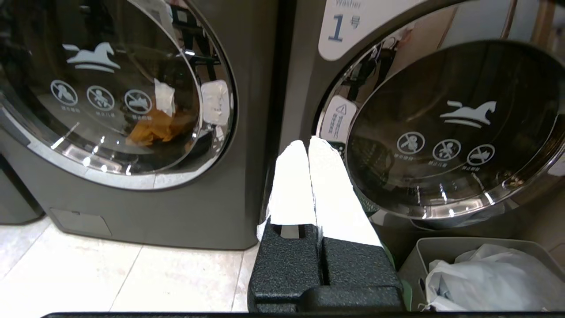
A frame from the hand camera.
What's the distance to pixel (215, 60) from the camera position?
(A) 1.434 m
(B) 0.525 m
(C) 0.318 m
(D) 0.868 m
B
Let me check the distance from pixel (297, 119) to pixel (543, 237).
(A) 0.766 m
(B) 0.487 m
A
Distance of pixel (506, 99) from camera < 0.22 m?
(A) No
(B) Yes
A
